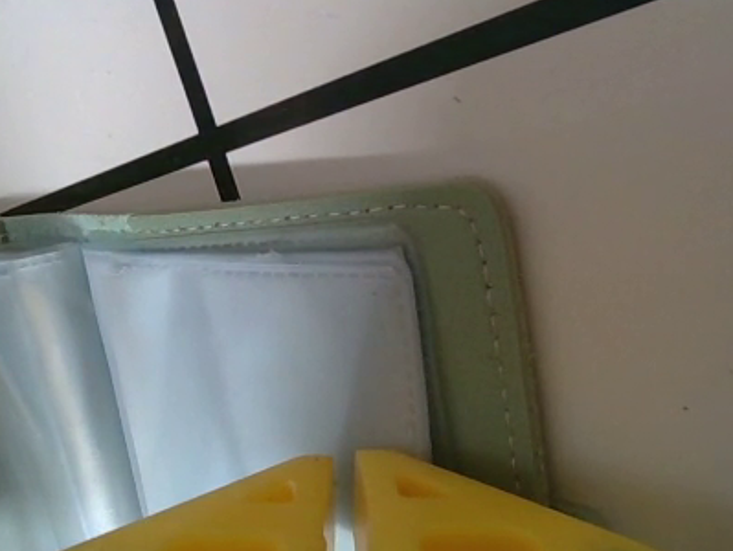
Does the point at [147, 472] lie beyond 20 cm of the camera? no
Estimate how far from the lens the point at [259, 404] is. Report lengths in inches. 4.2 in
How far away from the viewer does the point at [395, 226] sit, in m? 0.089 m
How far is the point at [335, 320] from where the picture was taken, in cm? 9.4 cm
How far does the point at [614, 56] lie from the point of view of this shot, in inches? 2.8 in
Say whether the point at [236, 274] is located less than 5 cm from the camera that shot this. no
